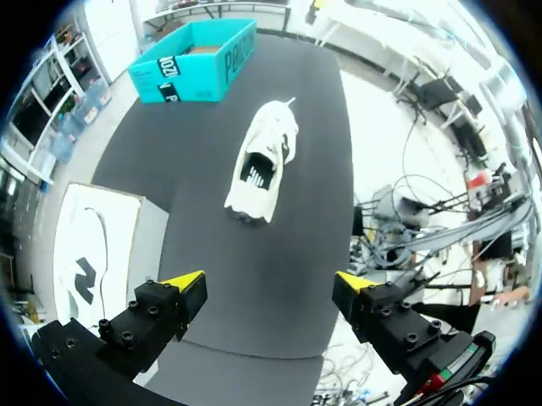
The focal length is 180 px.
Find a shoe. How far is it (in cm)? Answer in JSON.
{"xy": [268, 147], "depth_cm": 27.5}
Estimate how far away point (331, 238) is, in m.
0.353
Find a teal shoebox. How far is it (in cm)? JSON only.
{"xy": [195, 63], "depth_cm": 28.4}
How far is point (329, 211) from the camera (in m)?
0.369
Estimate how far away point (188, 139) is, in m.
0.372
